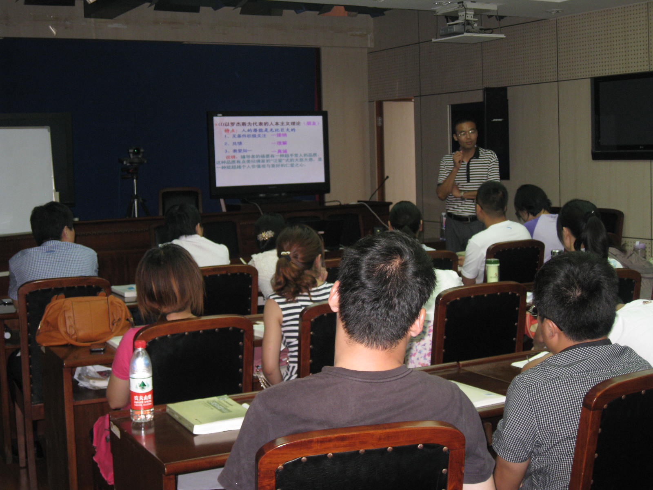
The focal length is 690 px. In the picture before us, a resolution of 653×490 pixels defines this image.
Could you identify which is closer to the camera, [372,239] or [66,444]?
[372,239]

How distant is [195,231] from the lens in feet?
13.5

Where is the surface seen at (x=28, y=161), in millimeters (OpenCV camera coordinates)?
(-2733, -769, 6281)

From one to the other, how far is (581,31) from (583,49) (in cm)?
16

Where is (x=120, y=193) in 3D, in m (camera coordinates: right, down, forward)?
(-2.49, -0.62, 8.26)

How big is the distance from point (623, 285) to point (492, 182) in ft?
4.74

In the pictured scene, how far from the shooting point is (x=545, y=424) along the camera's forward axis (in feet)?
5.04

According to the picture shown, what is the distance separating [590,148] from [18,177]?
207 inches

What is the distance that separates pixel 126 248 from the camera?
635cm

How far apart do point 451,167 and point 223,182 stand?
2.55m

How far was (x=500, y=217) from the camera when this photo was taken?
14.1 feet

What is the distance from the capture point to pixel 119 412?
1835 mm

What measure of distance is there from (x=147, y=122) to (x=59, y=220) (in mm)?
4990

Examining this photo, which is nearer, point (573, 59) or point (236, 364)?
point (236, 364)

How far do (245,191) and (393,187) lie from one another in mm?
2659

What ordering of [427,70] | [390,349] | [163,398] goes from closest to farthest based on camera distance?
[390,349] < [163,398] < [427,70]

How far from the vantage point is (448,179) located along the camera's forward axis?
20.2ft

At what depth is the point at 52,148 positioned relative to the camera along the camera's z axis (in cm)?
639

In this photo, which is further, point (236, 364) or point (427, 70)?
point (427, 70)

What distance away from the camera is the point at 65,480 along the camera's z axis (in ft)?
9.16

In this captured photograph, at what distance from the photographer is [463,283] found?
4180 mm

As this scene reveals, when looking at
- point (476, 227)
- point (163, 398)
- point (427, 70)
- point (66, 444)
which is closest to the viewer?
point (163, 398)

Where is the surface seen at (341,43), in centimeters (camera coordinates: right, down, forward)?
(20, -264, 898)
